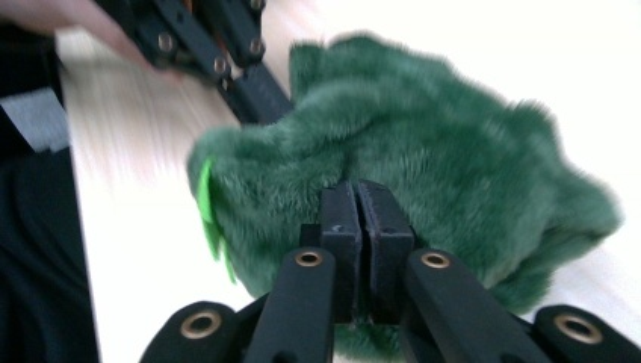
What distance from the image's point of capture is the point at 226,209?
95mm

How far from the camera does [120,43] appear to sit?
0.151 m

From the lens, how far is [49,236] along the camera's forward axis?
0.277m

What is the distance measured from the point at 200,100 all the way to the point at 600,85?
0.843 ft

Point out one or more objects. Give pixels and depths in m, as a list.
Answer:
- fur [455,152]: 0.117 m
- bright green tag [206,201]: 0.092 m

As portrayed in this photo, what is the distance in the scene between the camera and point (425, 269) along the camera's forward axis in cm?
6.5

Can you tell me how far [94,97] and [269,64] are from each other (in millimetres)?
138

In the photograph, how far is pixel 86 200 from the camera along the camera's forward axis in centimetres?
19.7

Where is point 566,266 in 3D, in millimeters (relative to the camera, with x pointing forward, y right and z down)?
(144, 109, 38)

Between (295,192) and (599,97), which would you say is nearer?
(295,192)

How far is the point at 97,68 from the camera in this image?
0.270 m

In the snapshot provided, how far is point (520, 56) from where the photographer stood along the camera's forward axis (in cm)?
21.8

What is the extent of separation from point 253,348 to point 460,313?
33 mm

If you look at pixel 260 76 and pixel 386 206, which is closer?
pixel 386 206

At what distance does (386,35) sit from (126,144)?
20.0 cm

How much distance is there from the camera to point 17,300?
0.241 m

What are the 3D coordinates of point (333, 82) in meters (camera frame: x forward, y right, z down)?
(0.122, 0.005, -0.037)

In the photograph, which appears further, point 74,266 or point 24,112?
point 24,112
